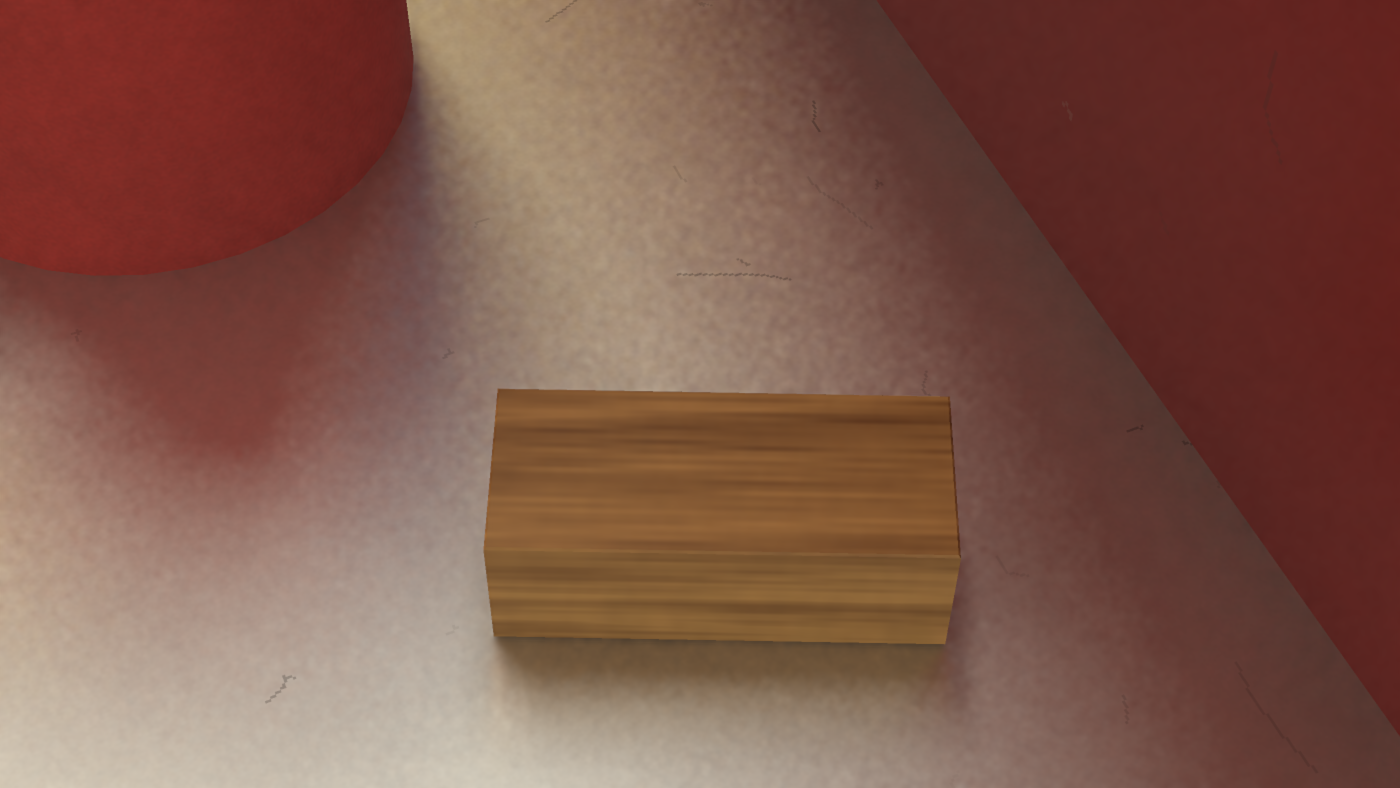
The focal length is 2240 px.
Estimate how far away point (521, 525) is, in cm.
28.6
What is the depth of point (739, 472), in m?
0.292
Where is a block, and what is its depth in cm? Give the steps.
Location: (722, 516)
Endpoints: (487, 512), (957, 520)
Size in the image = sqrt((957 - 487)^2 + (520 - 512)^2) = 470 px
True size: about 6.0 cm
Distance = focal length * true size / size in the image = 2240 * 6.0 / 470 = 28.6 cm
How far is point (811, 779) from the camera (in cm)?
28.9
